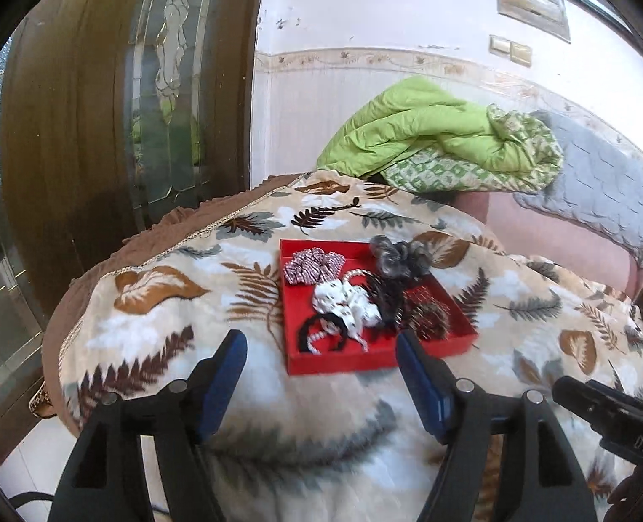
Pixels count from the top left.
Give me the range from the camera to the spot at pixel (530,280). about 0.444m
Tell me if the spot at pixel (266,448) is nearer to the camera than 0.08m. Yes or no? no
